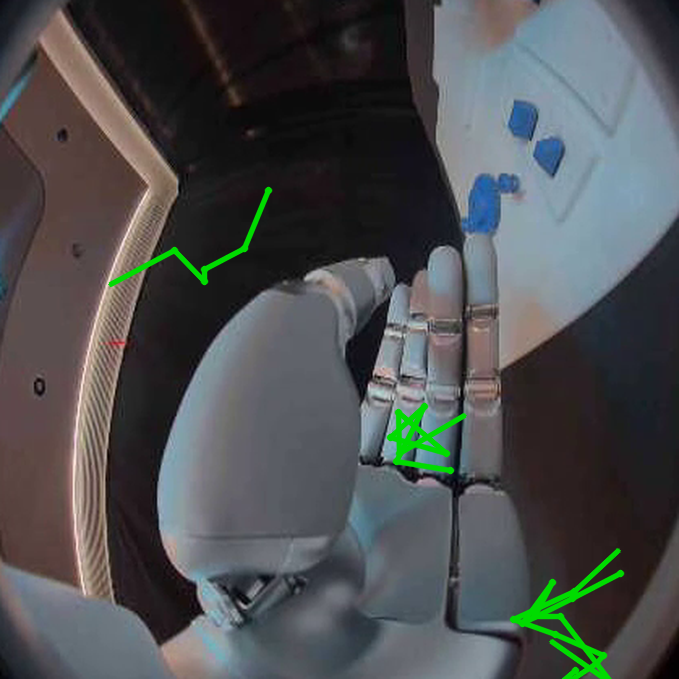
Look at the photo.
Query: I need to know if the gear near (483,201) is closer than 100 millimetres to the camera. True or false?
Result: False.
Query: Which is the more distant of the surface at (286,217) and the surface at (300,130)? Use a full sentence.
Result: Of the surface at (286,217) and the surface at (300,130), the camera is farther from the surface at (300,130).
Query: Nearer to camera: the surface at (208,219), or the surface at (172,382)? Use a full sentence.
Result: Of the surface at (208,219) and the surface at (172,382), the camera is closer to the surface at (172,382).
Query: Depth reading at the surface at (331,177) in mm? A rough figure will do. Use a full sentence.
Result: The scene depth at the surface at (331,177) is 926 millimetres.
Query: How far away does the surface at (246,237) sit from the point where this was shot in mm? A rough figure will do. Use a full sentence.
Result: From the viewpoint of this photo, the surface at (246,237) is 1002 millimetres away.
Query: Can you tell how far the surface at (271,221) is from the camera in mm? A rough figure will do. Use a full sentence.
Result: The distance from the camera to the surface at (271,221) is 974 millimetres.
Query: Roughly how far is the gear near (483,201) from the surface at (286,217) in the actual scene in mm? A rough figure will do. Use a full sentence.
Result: The vector from the gear near (483,201) to the surface at (286,217) has a length of 916 millimetres.
